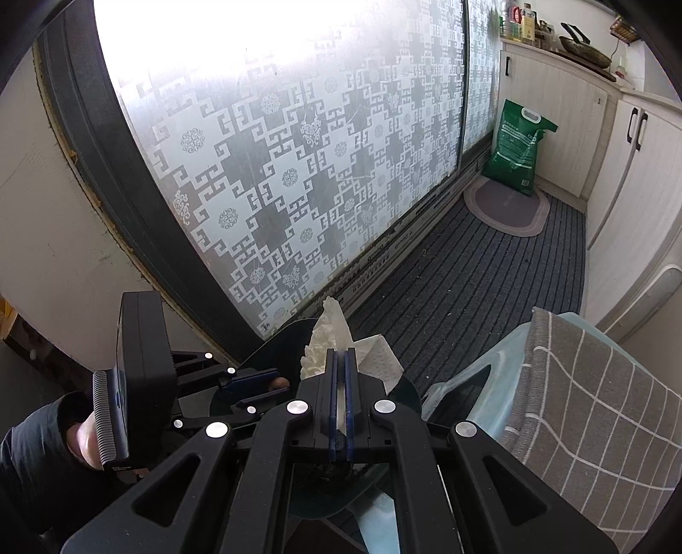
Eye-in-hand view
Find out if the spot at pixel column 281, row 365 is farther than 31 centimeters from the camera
Yes.

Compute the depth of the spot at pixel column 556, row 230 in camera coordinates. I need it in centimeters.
Around 79.6 centimeters.

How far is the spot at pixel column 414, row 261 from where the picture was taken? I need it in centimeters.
Around 77.9 centimeters.

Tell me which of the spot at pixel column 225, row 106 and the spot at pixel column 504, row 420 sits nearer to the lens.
The spot at pixel column 504, row 420.

